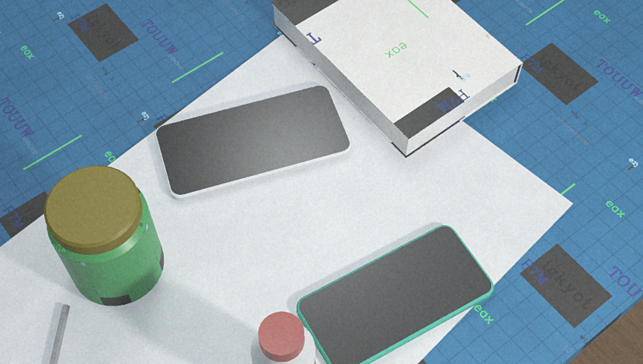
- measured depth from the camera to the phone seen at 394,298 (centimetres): 67.5
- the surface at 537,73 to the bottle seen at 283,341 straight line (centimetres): 38.7
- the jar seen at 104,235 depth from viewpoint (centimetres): 59.9
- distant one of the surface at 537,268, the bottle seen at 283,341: surface at 537,268
